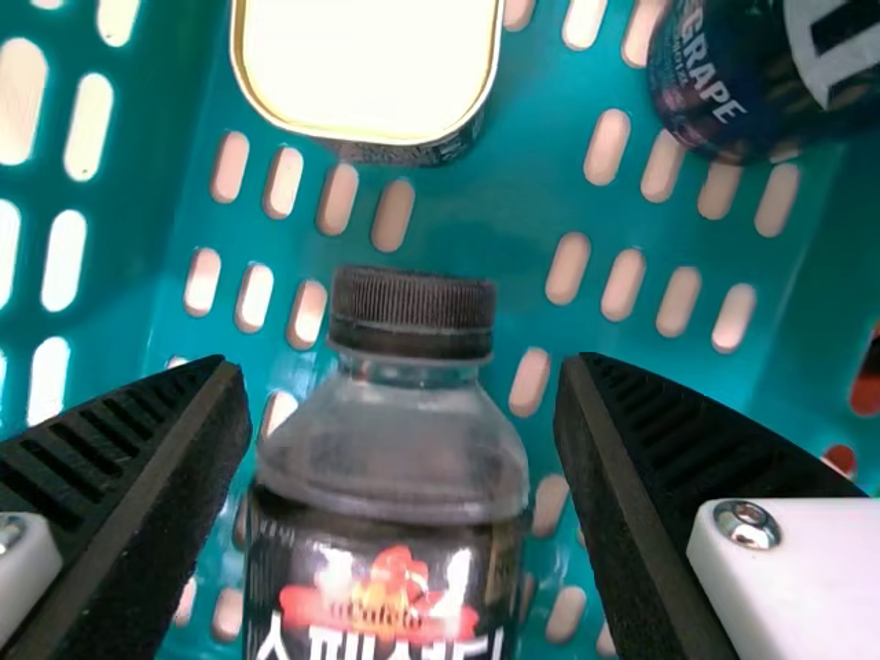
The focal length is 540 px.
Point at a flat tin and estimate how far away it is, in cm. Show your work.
Position in the image: (365, 62)
Edge pixels: (238, 83), (491, 83)
Apparent size = 491 − 238 = 253 px
Physical size ≈ 5.3 cm
Distance = focal length × physical size ÷ apparent size = 540 × 5.3 ÷ 253 = 11.3 cm
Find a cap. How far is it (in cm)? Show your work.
Position in the image: (413, 314)
Edge pixels: (330, 306), (492, 323)
Apparent size = √((492 − 330)² + (323 − 306)²) = 163 px
Physical size ≈ 3.7 cm
Distance = focal length × physical size ÷ apparent size = 540 × 3.7 ÷ 163 = 12.3 cm
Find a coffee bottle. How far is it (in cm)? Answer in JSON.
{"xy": [392, 468], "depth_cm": 10.9}
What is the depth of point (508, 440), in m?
0.13
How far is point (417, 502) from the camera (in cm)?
10.6
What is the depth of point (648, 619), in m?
0.07
